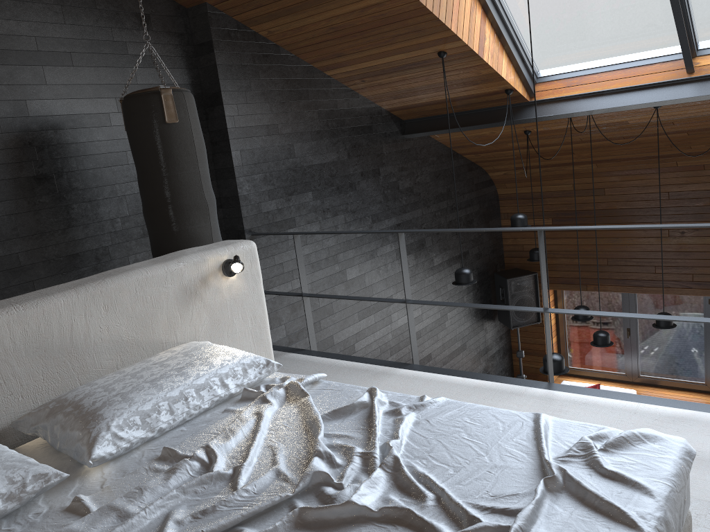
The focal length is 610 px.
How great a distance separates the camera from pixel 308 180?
5.33m

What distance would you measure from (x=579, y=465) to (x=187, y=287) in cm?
180

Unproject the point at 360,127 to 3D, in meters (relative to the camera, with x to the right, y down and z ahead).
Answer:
(0.05, -1.32, 5.90)

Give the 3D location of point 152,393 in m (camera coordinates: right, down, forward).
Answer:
(-0.69, 0.44, 2.10)

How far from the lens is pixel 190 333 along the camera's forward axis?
274 centimetres

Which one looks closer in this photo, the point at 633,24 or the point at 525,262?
the point at 633,24

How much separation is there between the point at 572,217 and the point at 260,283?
586 cm

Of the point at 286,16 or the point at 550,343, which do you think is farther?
the point at 286,16

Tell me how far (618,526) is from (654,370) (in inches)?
303

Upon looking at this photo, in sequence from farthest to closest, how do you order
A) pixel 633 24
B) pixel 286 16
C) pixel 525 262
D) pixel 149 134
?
pixel 525 262 → pixel 633 24 → pixel 286 16 → pixel 149 134

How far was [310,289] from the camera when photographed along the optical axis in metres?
5.38

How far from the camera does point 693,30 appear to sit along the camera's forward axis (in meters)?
4.71

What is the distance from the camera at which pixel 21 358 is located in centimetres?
216

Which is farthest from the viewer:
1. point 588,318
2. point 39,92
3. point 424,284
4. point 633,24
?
point 424,284

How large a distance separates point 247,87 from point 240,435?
3.41 metres

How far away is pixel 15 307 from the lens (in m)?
2.17

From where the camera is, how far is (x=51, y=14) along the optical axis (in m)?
3.74

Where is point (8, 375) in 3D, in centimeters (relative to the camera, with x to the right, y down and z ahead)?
(-120, 38, 213)

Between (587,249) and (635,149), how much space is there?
1.58 m

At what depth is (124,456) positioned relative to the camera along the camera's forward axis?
1961mm

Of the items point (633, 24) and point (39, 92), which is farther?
point (633, 24)

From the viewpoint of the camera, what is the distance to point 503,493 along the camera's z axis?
1494 mm

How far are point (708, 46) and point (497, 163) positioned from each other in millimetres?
3130
